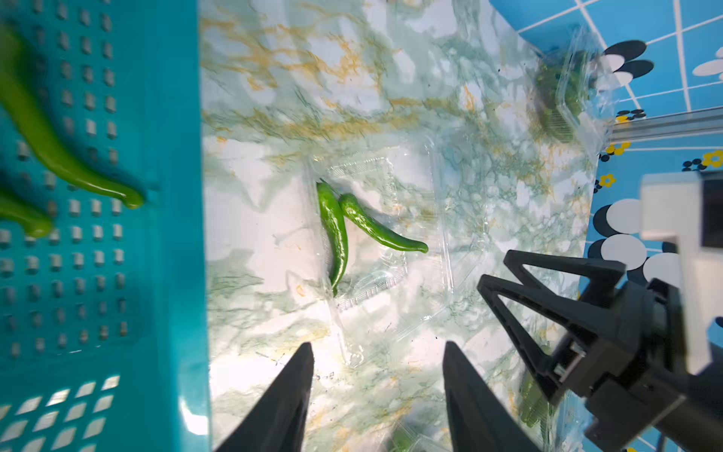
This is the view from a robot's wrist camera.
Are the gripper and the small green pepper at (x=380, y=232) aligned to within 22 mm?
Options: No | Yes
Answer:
No
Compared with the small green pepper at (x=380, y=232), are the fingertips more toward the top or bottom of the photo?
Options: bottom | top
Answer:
bottom
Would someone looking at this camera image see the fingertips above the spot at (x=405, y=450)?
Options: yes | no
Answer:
yes
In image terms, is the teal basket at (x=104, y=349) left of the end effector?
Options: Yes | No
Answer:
Yes
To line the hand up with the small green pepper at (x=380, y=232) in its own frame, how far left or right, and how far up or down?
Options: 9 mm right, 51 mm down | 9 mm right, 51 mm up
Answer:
9 mm right, 51 mm down
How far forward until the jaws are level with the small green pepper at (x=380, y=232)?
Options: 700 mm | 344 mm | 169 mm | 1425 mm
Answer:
169 mm
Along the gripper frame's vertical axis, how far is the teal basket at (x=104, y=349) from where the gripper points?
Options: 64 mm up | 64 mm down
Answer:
64 mm down
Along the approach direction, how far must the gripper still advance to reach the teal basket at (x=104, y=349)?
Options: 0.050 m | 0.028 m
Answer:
0.050 m
